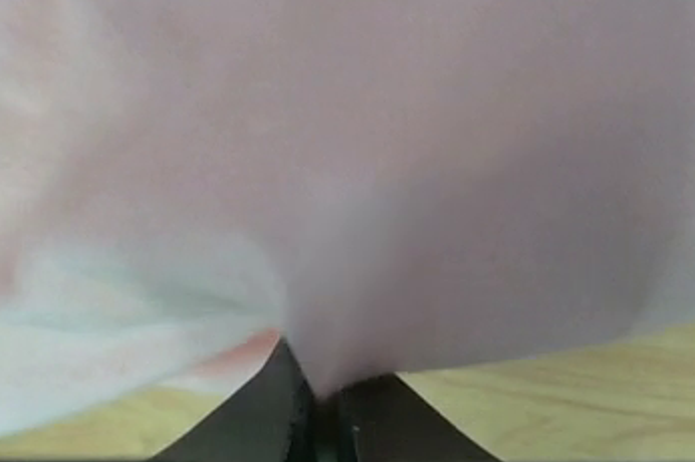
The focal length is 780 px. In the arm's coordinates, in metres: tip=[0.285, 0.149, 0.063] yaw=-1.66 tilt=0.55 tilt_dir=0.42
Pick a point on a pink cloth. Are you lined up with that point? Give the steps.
Pink cloth: pixel (123, 65)
Spot straight below the gripper: (371, 263)
Error right in the image: about -0.060 m
Error up in the image: about 0.042 m
Image right, in the arm's axes = (cos(yaw), sin(yaw)) = (cos(-1.66), sin(-1.66)) = (-0.089, -0.996)
Image up, in the arm's axes = (-sin(yaw), cos(yaw)) = (0.996, -0.089)
Move = error right * image right + error up * image up = -0.060 * (-0.089, -0.996) + 0.042 * (0.996, -0.089) = (0.047, 0.056) m
Target = tip + move = (0.285, 0.149) + (0.047, 0.056) = (0.332, 0.205) m
Distance to move = sqrt(0.047^2 + 0.056^2) = 0.073 m
Lined up (within 0.02 m)? 0.073 >= 0.02, so no
